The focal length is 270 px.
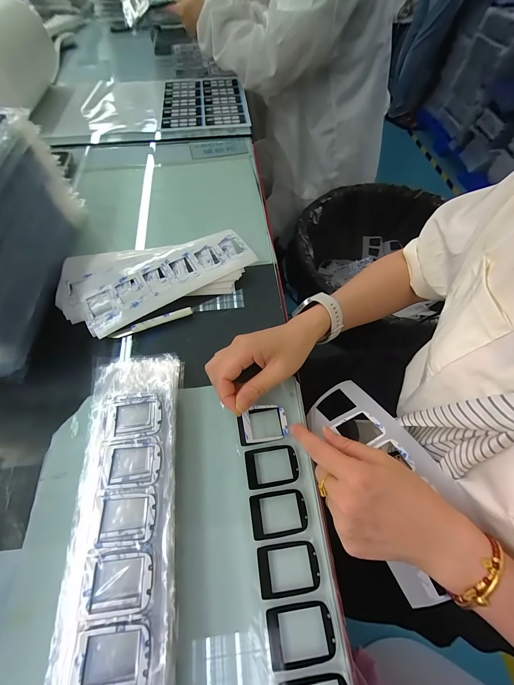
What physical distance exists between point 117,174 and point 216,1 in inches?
20.92

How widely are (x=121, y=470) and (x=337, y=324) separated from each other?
0.859ft

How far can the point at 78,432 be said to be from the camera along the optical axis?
0.974 feet

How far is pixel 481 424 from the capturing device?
0.200 m

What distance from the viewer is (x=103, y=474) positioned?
0.239m

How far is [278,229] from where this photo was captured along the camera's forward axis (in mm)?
849

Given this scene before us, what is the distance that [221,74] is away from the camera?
72.9cm

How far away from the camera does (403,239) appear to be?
943 millimetres

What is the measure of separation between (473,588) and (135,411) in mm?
300

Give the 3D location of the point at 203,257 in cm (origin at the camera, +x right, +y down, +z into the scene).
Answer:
(-7.5, -11.9, 38.6)

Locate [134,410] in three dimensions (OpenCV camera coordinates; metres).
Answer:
(-0.120, 0.067, 0.267)

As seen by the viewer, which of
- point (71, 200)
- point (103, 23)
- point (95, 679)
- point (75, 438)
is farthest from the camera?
point (103, 23)

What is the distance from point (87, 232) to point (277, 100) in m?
0.574

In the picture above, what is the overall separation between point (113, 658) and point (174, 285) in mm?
340

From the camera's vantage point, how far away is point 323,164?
0.829m

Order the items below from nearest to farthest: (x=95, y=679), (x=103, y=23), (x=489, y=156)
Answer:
1. (x=95, y=679)
2. (x=103, y=23)
3. (x=489, y=156)

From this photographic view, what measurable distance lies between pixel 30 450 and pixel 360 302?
65.6 centimetres

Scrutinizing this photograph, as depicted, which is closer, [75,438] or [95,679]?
[95,679]

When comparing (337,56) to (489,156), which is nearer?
(337,56)

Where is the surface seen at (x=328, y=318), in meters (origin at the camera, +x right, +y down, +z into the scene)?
(0.081, -0.027, 0.308)

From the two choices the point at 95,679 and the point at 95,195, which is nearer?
the point at 95,679

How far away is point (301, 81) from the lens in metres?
0.665

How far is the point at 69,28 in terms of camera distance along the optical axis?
99.2 cm
